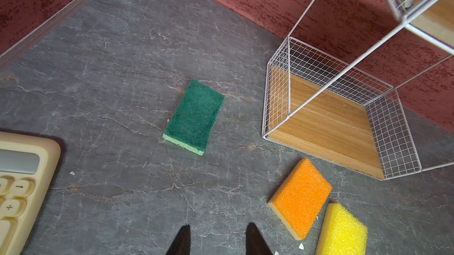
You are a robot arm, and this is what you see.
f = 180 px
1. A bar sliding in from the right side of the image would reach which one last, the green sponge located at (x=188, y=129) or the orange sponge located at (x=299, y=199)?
the green sponge
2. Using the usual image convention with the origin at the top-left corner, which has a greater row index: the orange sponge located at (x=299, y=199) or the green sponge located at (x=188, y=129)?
the orange sponge
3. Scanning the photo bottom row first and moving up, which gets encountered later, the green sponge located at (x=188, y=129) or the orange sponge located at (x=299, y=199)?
the green sponge
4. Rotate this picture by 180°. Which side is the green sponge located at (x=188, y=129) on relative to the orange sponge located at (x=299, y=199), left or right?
right
